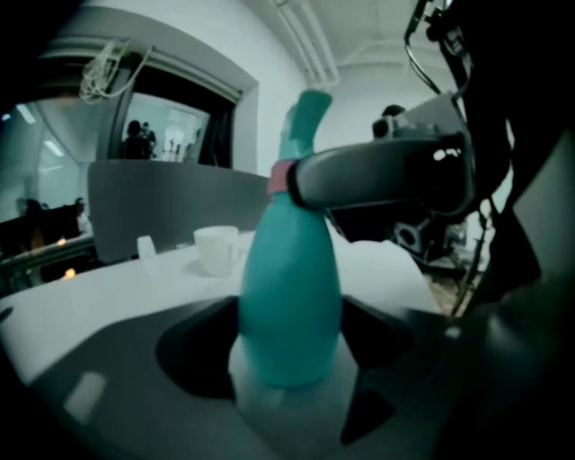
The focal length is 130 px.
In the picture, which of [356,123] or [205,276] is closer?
[205,276]

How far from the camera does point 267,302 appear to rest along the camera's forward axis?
0.230 feet

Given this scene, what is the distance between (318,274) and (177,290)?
8.75 inches

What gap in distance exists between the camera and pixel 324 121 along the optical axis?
1.690 metres

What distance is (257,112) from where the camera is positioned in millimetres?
711

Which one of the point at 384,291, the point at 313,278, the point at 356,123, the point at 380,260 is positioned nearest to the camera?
the point at 313,278

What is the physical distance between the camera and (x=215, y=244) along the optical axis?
197 millimetres

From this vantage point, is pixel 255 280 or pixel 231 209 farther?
pixel 231 209

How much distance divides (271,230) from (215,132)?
3.921 feet

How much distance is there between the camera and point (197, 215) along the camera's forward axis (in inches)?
14.36

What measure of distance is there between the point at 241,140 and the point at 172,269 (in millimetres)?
935

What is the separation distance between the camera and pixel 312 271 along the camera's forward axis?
7.5 centimetres

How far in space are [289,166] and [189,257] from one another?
1.145ft

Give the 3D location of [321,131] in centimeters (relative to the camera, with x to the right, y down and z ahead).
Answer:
(47.7, -148.0, 172.0)

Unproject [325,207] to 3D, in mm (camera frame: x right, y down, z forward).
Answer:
(19, -12, 67)

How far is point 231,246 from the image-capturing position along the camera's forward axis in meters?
0.217

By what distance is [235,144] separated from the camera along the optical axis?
2.779 ft
